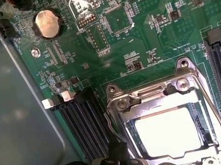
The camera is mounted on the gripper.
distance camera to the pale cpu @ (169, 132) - 14.5 centimetres
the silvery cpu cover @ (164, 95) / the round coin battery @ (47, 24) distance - 10.0 centimetres
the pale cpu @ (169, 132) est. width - 4.2 centimetres
